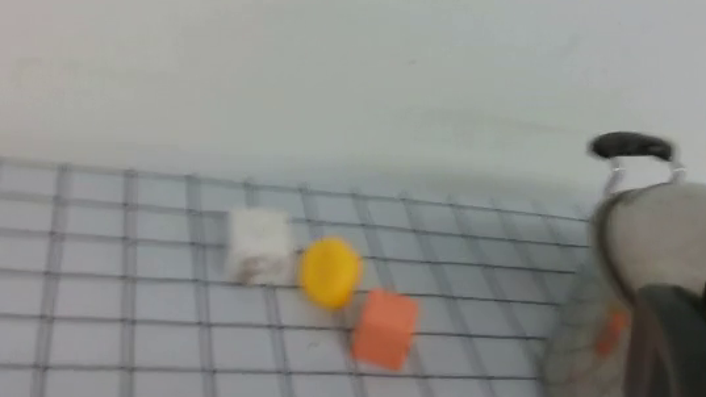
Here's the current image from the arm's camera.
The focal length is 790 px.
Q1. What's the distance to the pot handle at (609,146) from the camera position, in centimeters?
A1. Approximately 59.3 cm.

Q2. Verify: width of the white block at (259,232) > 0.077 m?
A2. No.

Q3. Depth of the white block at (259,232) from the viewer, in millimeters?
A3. Around 584 mm.

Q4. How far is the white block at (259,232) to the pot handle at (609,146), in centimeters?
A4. approx 26.7 cm

